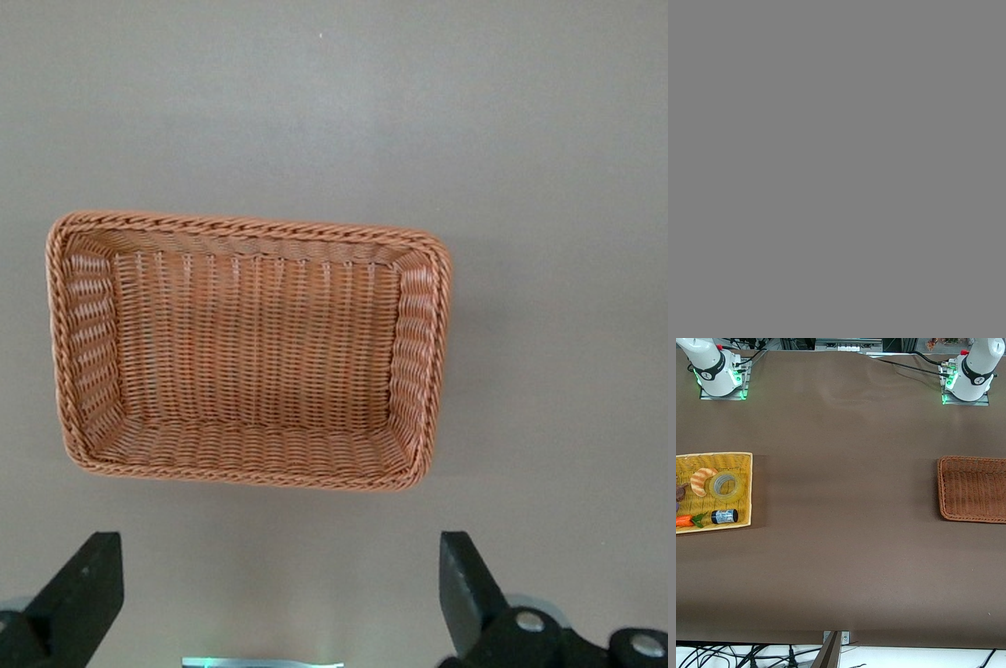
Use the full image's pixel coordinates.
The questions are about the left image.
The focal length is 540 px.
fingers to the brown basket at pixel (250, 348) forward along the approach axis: 36.8 cm
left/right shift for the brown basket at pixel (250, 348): Left by 5.5 cm
